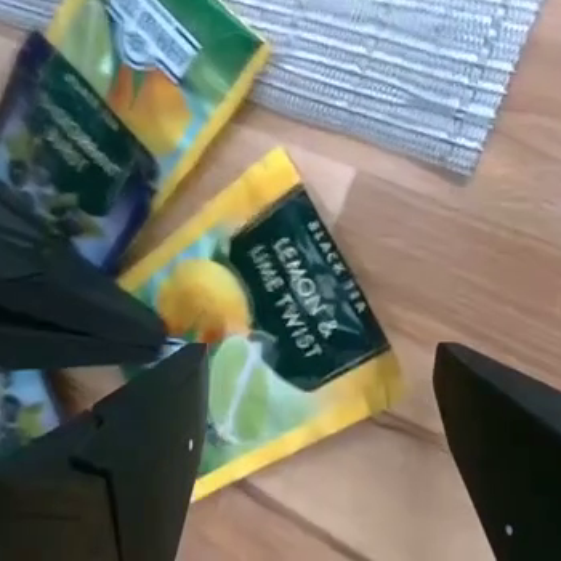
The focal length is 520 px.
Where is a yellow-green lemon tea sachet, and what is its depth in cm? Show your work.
Position in the image: (246, 281)
Opposite edges: (193, 219), (304, 445)
Size in pixels = √((304 - 193)² + (445 - 219)²) = 252 px
True size ≈ 6.4 cm
Distance = focal length · true size / size in pixels = 520 · 6.4 / 252 = 13.2 cm
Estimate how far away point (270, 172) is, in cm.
12.6
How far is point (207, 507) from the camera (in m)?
0.143
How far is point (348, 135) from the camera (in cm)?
11.8
